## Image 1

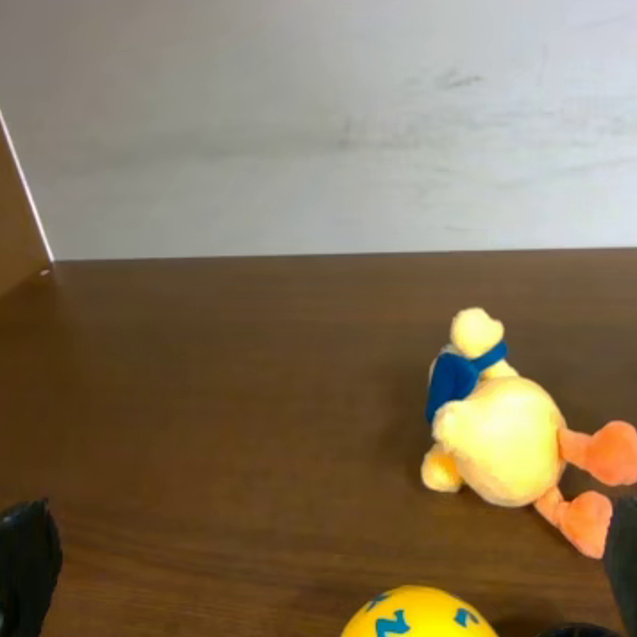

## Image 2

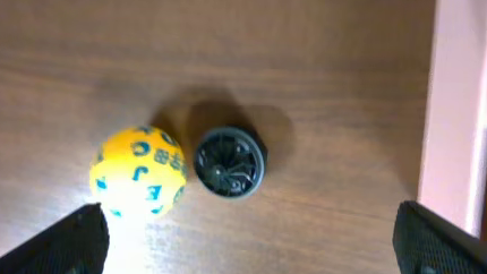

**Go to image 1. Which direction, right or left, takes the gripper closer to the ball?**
Right

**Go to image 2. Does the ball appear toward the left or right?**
Left

